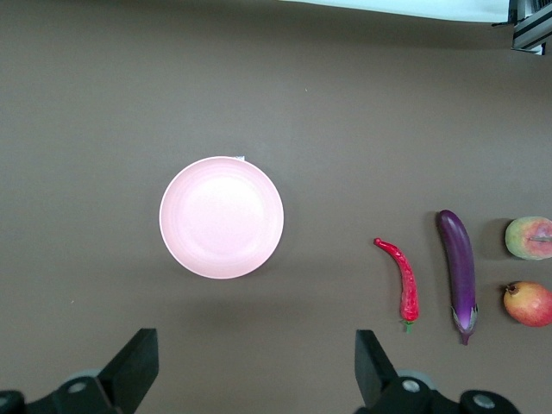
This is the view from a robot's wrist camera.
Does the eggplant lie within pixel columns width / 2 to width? yes
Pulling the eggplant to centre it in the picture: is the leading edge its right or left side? left
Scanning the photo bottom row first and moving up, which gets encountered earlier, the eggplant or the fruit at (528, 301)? the fruit
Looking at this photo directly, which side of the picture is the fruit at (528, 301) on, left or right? right
